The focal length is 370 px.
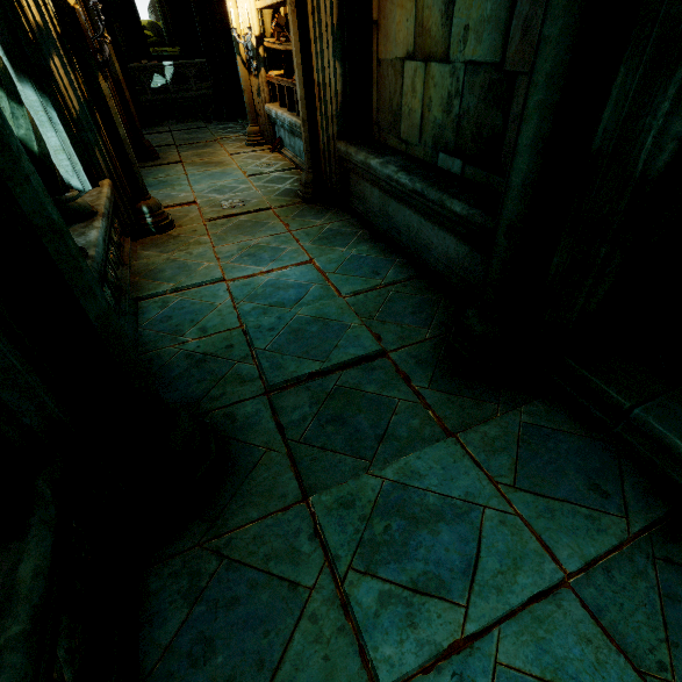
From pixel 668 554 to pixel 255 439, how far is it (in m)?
2.33

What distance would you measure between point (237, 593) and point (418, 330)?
2282mm

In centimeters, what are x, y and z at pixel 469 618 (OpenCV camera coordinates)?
(57, 122, 159)

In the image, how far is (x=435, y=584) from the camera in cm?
170

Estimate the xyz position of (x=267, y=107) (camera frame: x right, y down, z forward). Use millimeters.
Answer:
(-1528, -4887, 7963)

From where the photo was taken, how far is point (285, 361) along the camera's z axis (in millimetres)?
2955

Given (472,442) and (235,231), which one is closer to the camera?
(472,442)

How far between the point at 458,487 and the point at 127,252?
4.46m

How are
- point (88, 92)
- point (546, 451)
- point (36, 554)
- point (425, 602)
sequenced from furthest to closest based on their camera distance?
point (88, 92)
point (546, 451)
point (425, 602)
point (36, 554)

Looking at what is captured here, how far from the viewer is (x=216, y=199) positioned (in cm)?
602

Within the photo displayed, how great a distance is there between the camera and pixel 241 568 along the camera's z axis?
185 cm

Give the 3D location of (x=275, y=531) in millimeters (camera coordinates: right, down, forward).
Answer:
(-348, 1023, 1978)

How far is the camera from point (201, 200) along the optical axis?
6.01m

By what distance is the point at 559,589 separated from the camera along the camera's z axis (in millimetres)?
1683

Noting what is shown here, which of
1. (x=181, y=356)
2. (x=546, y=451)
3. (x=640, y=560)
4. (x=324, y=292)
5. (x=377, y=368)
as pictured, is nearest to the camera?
(x=640, y=560)

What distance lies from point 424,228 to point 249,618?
3666 millimetres

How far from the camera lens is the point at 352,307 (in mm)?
3560

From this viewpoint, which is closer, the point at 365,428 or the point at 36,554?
the point at 36,554

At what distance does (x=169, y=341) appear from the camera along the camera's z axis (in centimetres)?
332

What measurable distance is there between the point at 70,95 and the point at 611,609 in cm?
597

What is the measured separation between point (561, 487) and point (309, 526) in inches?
55.7

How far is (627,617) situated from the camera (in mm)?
1607

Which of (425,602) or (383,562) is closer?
(425,602)
